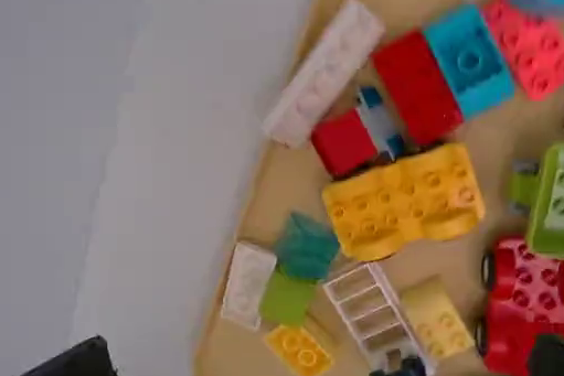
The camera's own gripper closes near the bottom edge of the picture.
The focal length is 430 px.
**Can you confirm the jaws are lined up with the white block located at 325,71 to within 0.05 m?
(1) Yes (2) No**
1

**Is the closest approach of the TCP's axis to the yellow wheeled block located at 405,202 within 0.042 m?
(1) Yes (2) No**
2

**Lateral offset direction of the green block located at 287,299 relative to the TCP: left or right?
(1) left (2) right**
1

**how far do I still have to push forward to be even with the yellow wheeled block located at 405,202
(1) 0.099 m (2) 0.177 m**
2

**From where this photo was taken, how far away is the white block located at 325,71?
(1) 0.274 m (2) 0.595 m (3) 1.295 m (4) 0.126 m**
1

